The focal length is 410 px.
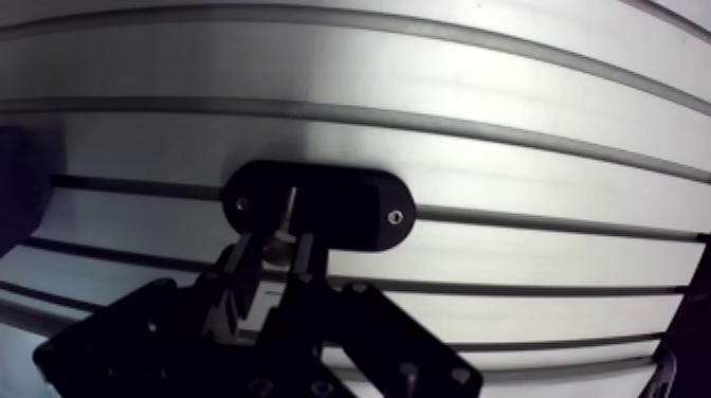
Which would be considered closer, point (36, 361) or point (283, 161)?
point (36, 361)

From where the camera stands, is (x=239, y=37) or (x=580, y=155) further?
(x=580, y=155)

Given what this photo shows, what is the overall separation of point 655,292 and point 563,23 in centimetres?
23.2

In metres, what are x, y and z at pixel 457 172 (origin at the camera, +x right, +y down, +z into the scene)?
(0.058, -0.021, 0.218)

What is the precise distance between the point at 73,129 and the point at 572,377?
405 mm

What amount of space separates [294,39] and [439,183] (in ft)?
0.358

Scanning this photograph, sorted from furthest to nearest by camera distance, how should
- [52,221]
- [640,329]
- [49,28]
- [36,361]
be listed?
[640,329] → [52,221] → [49,28] → [36,361]

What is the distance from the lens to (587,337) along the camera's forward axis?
27.1 cm

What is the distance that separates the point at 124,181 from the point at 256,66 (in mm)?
112

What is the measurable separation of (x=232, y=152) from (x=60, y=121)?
0.390ft

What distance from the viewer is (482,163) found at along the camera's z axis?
0.216 meters

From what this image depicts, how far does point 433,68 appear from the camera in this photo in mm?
196

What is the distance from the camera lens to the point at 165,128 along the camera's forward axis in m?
0.205

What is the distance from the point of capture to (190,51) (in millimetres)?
189

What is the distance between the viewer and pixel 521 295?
25.4 cm

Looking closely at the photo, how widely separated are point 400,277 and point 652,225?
19.0 centimetres

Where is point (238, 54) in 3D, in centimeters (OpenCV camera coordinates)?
(-5.8, -7.9, 19.1)

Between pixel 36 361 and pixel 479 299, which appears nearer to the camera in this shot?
pixel 36 361

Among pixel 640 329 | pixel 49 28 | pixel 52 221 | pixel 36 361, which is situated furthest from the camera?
pixel 640 329

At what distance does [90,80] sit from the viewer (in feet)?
0.627

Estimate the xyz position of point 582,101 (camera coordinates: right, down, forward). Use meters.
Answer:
(0.134, -0.063, 0.201)

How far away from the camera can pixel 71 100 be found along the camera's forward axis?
0.200 meters

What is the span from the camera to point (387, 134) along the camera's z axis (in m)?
0.210
